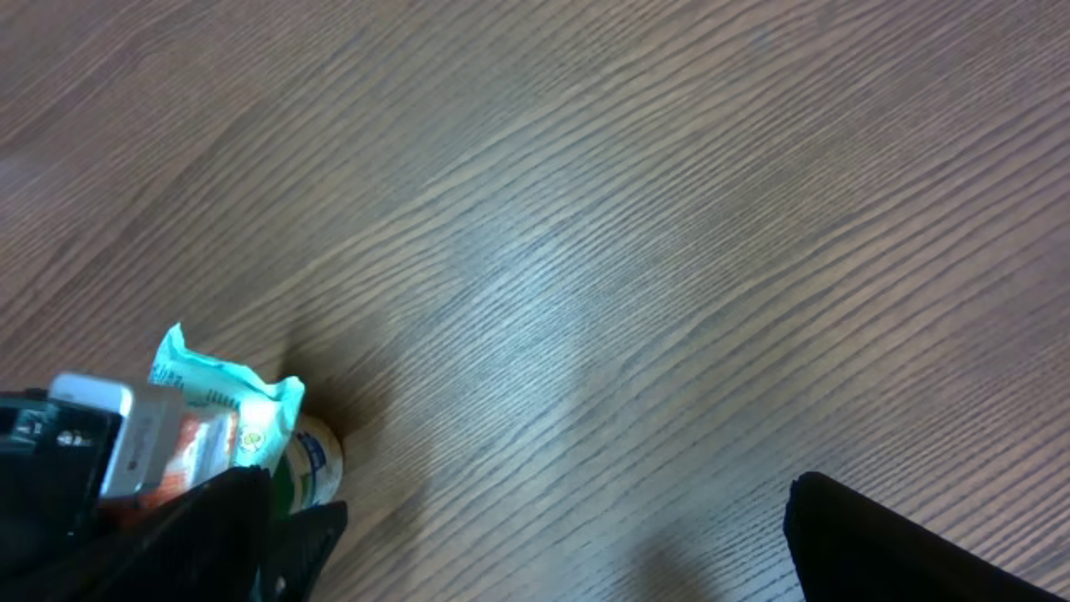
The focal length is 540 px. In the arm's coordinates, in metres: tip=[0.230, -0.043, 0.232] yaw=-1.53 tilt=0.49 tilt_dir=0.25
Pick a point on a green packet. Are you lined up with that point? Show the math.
Green packet: pixel (218, 383)
Going straight down, the gripper lands at: (575, 375)
Offset right in the picture ≈ -0.157 m
Offset up in the picture ≈ 0.003 m
Picture right, in the arm's axes = (cos(yaw), sin(yaw)) = (cos(-1.53), sin(-1.53)) = (0.041, -0.999)
Picture up, in the arm's axes = (-sin(yaw), cos(yaw)) = (0.999, 0.041)
Move = offset right × picture right + offset up × picture up = -0.157 × (0.041, -0.999) + 0.003 × (0.999, 0.041) = (-0.003, 0.157) m
Goal = tip + move = (0.230, -0.043) + (-0.003, 0.157) = (0.227, 0.114) m
Length of the move = √((-0.003)² + 0.157²) = 0.157 m
Lined up (within 0.02 m)? 0.157 ≥ 0.02, so no
